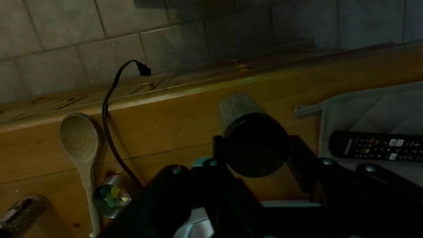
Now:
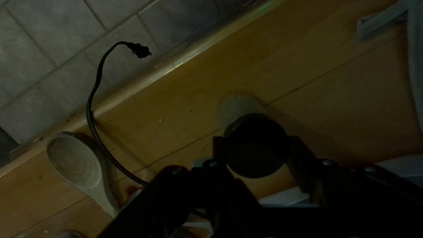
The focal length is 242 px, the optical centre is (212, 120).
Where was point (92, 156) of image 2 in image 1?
[94, 137]
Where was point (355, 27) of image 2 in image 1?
[294, 109]
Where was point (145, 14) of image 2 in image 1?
[147, 36]
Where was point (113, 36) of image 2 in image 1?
[110, 43]
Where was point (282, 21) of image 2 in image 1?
[254, 91]
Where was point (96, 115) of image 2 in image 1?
[109, 109]
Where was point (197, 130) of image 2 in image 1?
[178, 142]
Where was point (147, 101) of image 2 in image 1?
[152, 111]
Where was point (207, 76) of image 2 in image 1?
[198, 108]
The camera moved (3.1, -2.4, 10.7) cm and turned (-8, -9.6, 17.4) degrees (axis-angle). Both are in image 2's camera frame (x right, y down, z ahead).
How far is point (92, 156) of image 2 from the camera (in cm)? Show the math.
In image 1: (94, 137)
Lens distortion: small
Corrected for the turn = (94, 137) rotated by (8, 9.6, -17.4) degrees = (146, 130)
Parallax in x = 146 - 92 = 54 px
Pixels from centre = 146 - 212 = -66 px
Depth = (focal length · move right - pixels from centre · move ahead) / parallax = (242 · 3.1 - (-66) · 10.7) / 54 = (750.2 - (-706.2)) / 54 = 1456.4 / 54 = 27.0 cm
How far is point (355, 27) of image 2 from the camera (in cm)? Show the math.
In image 1: (294, 109)
Lens distortion: small
Corrected for the turn = (294, 109) rotated by (8, 9.6, -17.4) degrees = (331, 40)
Parallax in x = 331 - 355 = -24 px
Pixels from centre = 331 - 212 = 119 px
Depth = (focal length · move right - pixels from centre · move ahead) / parallax = (242 · 3.1 - 119 · 10.7) / (-24) = (750.2 - 1273.3) / (-24) = -523.1 / (-24) = 21.8 cm
